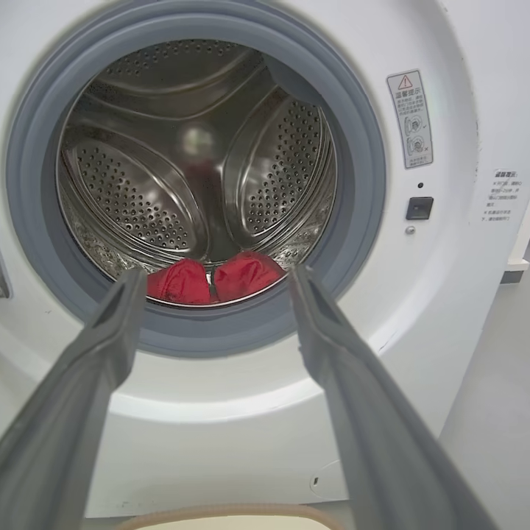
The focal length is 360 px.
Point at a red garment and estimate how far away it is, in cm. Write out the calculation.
Pixel: (248, 271)
Opposite edges: (215, 288), (273, 259)
Size in the image = √((273 − 215)² + (288 − 259)²) = 65 px
Real size ≈ 9.7 cm
Depth = focal length × real size / size in the image = 360 × 9.7 / 65 = 53.7 cm
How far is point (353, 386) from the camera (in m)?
0.067
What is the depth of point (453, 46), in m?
0.269
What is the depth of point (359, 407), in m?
0.063
